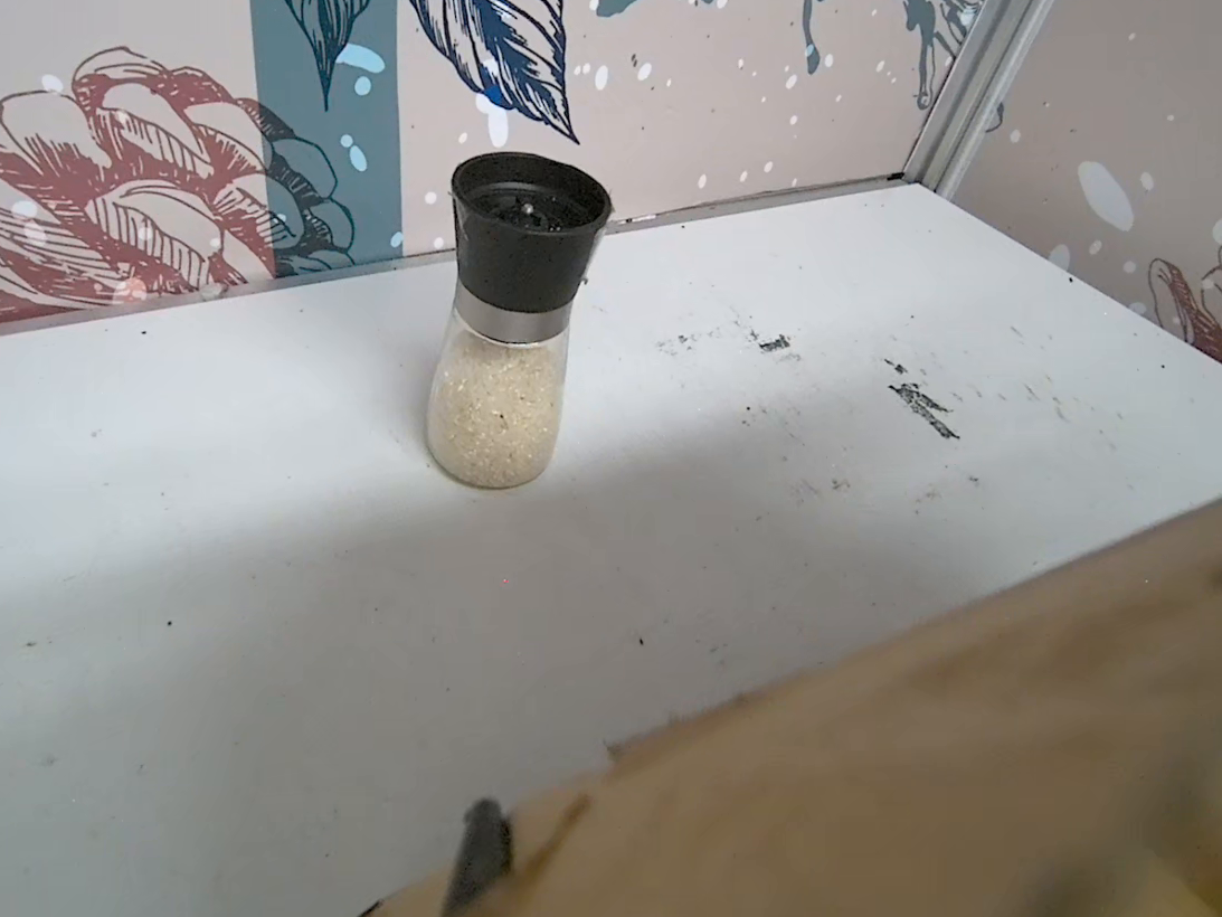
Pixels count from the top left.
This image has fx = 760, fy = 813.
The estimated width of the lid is 5.3 cm.
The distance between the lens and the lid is 29.8 cm.
